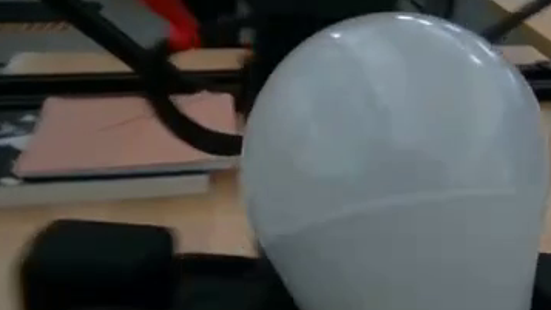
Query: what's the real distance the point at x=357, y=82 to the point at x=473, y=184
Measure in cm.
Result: 2.2 centimetres.
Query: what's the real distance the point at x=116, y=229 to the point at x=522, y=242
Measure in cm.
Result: 11.7 centimetres.
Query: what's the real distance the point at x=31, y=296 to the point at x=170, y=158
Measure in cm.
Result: 31.4 centimetres.
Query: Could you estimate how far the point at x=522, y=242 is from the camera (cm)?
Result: 7.2 centimetres.
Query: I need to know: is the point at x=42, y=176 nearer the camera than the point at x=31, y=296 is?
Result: No.
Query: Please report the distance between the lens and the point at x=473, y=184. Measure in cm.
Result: 6.7 centimetres.
